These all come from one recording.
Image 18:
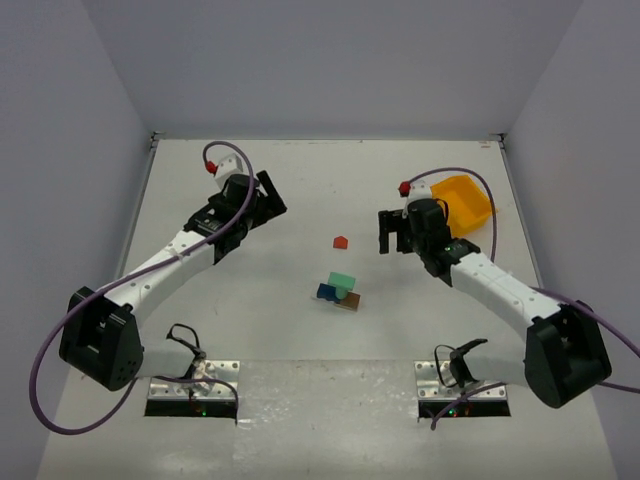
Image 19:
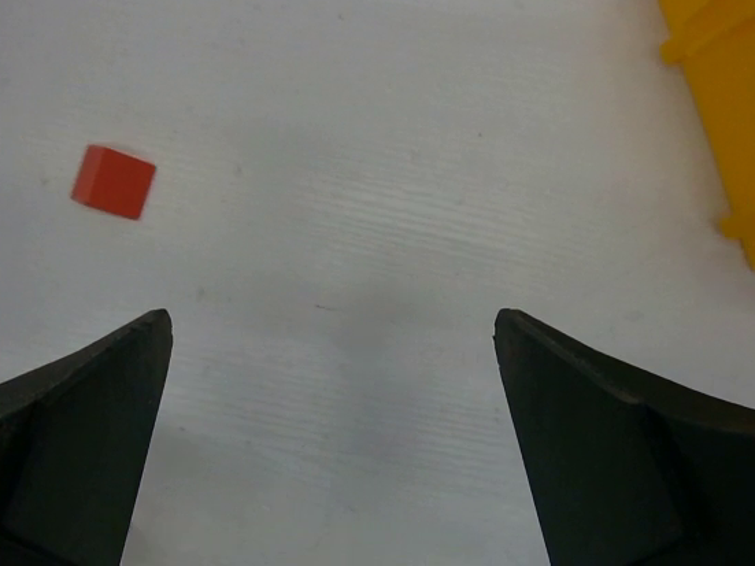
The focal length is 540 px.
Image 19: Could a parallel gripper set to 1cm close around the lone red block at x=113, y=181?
No.
